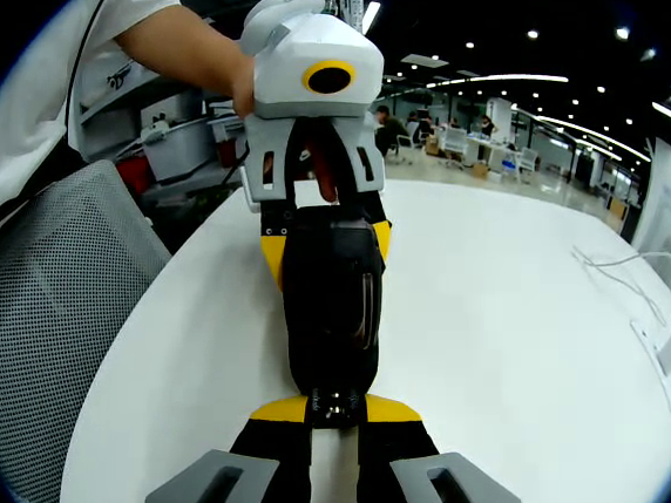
How far away from the viewer does the case at (331,301) sit (cm)?
Depth: 11 cm.
Give me the depth of the end hook at (333,405). Use cm.
11 cm.
Any idea how far the case at (331,301) is from the end hook at (333,405) (cm)?
Best guess: 5 cm.
Is point (178,170) more distant from the camera than 300 cm?
No
